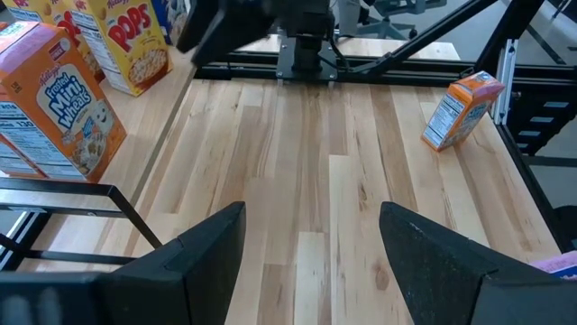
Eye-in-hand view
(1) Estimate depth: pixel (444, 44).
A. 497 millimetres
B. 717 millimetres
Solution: B. 717 millimetres
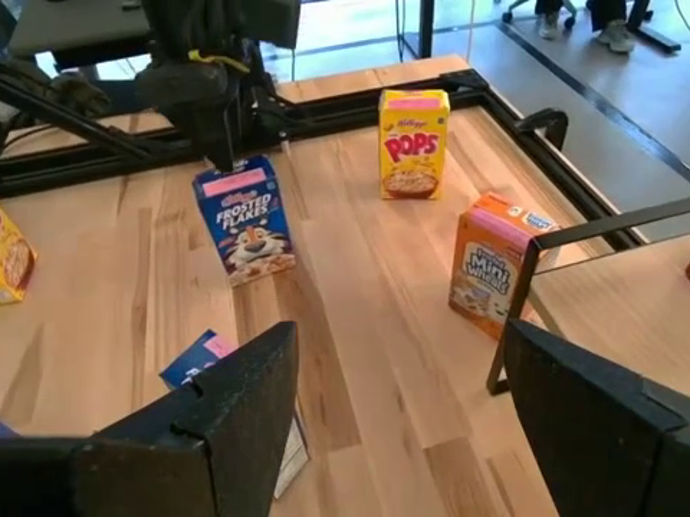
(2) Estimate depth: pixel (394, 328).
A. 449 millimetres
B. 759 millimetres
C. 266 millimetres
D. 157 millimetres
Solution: A. 449 millimetres
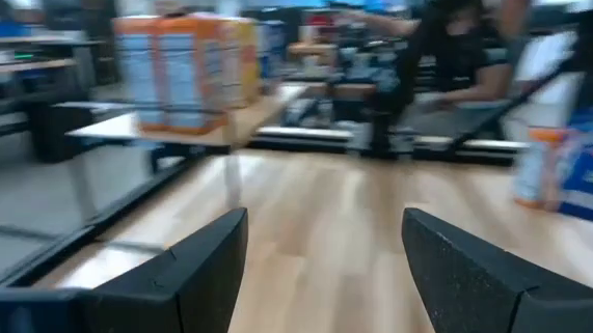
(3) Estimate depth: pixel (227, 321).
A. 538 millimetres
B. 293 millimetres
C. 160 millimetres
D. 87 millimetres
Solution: D. 87 millimetres
